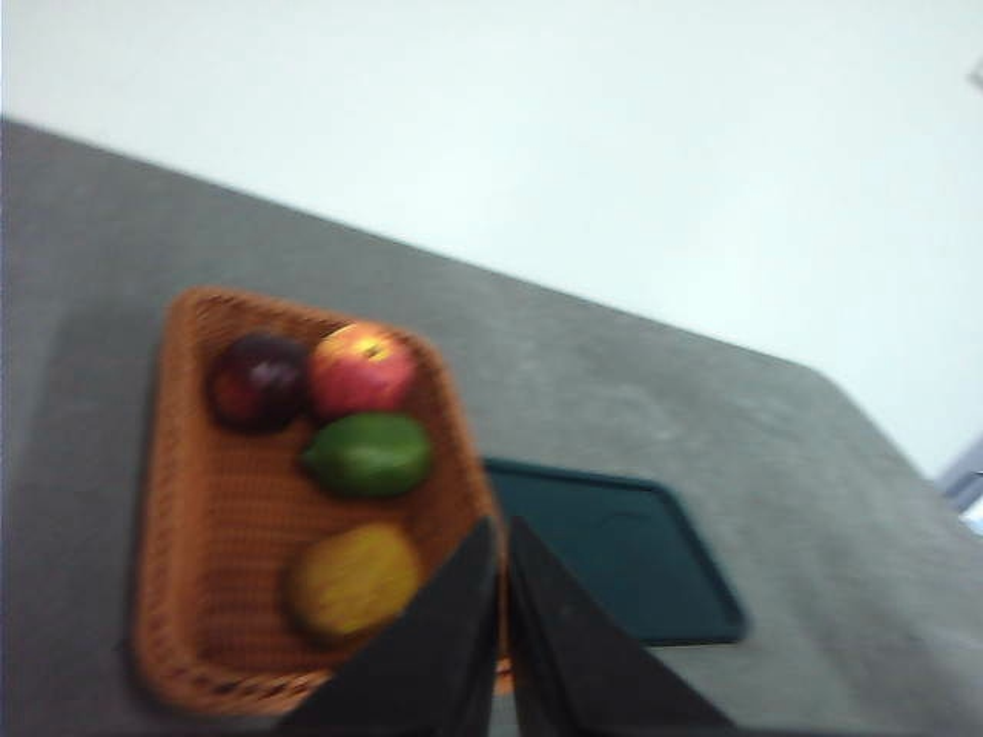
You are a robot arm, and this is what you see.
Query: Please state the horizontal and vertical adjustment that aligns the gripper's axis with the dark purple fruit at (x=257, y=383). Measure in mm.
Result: To line the gripper up with the dark purple fruit at (x=257, y=383) in its own frame, it should move 153 millimeters to the left and 88 millimeters down.
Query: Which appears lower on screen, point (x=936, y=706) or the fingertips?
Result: Point (x=936, y=706) is lower in the picture.
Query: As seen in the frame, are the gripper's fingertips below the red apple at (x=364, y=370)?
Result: Yes.
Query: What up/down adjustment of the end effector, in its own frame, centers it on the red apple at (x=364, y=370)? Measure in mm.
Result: For the arm to point straight at the red apple at (x=364, y=370), its up/down shift in gripper coordinates is 93 millimeters down.
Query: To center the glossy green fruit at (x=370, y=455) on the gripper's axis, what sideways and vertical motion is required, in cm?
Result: It's 8.3 centimeters to the left and 13.1 centimeters down in the gripper's frame.
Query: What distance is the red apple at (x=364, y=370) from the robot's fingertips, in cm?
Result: Looks like 35.6 centimeters.
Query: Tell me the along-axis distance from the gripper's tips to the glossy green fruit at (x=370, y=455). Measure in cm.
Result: I'd say 28.3 centimeters.
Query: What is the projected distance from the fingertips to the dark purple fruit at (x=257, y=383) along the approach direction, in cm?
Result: Roughly 29.7 centimeters.
